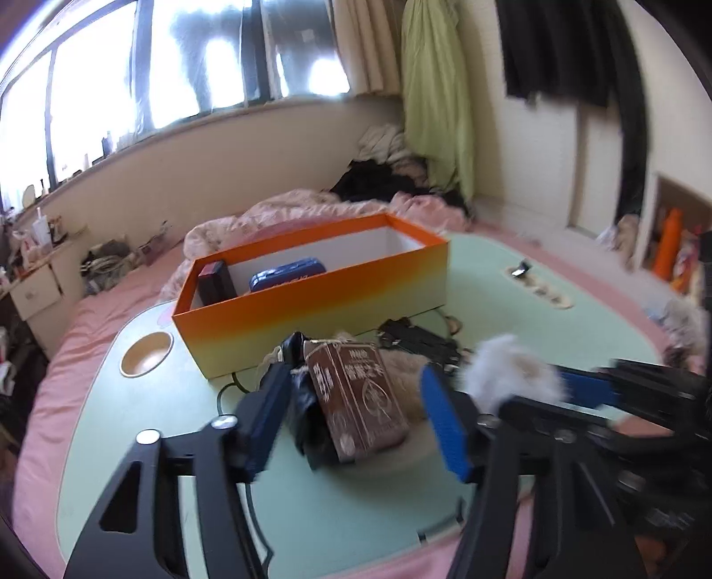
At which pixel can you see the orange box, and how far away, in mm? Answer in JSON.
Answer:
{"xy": [312, 303], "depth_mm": 205}

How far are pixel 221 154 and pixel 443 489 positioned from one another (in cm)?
140.6

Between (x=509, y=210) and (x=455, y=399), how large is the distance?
1.113m

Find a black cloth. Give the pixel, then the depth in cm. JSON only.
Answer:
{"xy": [303, 419], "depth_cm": 12.5}

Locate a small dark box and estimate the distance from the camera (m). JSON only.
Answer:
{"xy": [214, 281], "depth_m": 0.248}

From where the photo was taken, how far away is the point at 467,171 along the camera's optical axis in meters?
0.964

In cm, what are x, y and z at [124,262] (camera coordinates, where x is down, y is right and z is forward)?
(-16.5, -109.5, 96.0)

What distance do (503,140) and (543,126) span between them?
19.8cm

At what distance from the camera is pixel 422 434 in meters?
0.153

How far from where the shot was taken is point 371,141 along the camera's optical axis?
1.250m

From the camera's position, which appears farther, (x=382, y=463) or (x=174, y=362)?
(x=174, y=362)

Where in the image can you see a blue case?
[287,276]

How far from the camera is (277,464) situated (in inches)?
5.55

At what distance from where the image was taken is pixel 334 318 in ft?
0.724

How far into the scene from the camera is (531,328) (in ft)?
0.723

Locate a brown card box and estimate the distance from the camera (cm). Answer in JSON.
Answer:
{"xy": [356, 397], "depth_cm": 12.5}

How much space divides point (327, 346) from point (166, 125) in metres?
1.471

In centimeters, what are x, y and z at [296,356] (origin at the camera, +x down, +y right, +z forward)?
(3.5, -3.4, 15.8)

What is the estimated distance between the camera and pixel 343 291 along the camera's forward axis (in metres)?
0.211

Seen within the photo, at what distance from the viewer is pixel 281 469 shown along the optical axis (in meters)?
0.138

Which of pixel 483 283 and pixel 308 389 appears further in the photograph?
pixel 483 283

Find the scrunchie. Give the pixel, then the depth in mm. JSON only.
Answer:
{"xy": [512, 370], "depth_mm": 104}

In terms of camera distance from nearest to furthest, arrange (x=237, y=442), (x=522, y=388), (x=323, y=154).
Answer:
(x=237, y=442) < (x=522, y=388) < (x=323, y=154)
